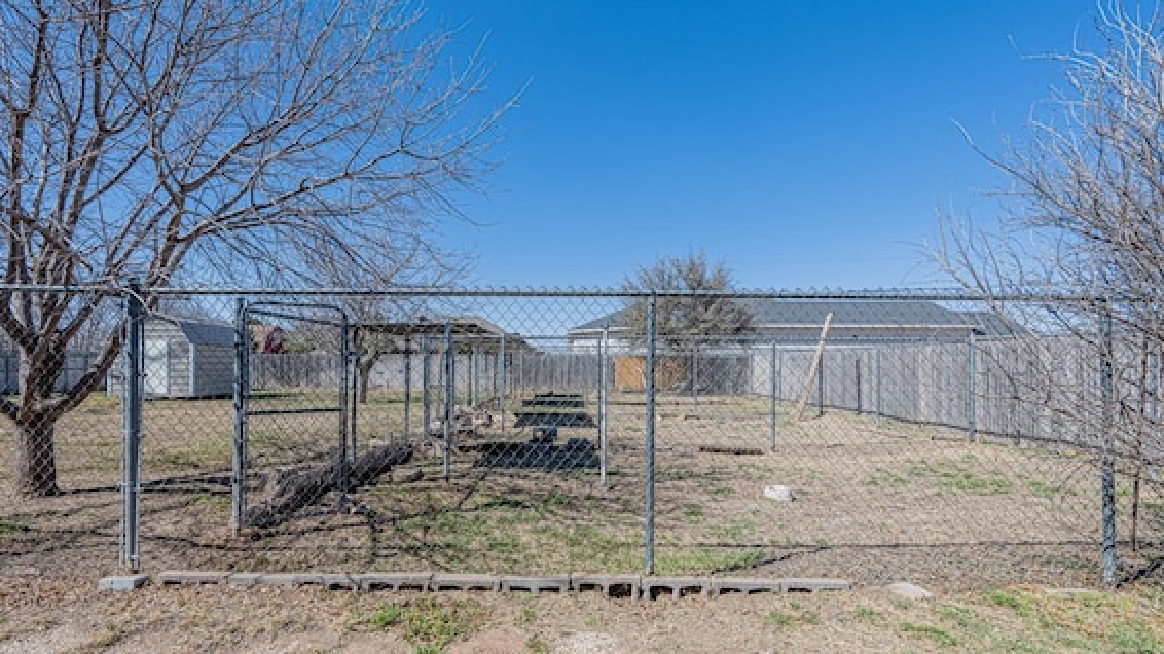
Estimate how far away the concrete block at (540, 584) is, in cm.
372.3
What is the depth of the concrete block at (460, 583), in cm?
372.7
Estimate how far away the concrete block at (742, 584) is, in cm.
369.9
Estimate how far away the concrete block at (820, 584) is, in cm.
373.8
